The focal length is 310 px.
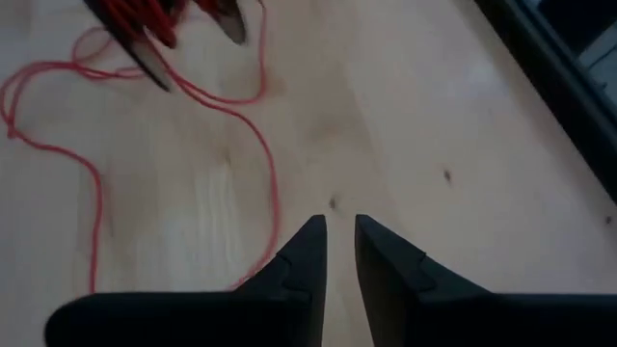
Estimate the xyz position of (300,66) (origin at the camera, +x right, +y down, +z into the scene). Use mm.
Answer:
(-8, -77, 222)

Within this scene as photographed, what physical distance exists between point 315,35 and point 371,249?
199 mm

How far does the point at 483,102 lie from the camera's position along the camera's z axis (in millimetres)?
212

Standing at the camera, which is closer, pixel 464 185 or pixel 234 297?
pixel 234 297

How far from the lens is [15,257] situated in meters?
0.161

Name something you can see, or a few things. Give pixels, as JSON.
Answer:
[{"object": "red wire", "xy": [245, 121]}]

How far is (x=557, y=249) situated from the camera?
0.558ft

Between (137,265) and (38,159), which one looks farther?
(38,159)

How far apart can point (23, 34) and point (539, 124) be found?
370 mm

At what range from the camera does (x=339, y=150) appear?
0.193m

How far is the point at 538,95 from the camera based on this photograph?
216 millimetres

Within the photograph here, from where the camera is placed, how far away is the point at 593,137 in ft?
0.622

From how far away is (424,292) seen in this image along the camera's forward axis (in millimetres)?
57

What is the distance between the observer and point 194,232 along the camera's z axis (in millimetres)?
169

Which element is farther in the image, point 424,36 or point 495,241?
point 424,36

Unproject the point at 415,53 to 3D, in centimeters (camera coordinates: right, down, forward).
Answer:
(7.7, -9.0, 23.0)

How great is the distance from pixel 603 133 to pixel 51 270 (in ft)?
1.039

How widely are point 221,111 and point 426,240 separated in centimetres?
14.7
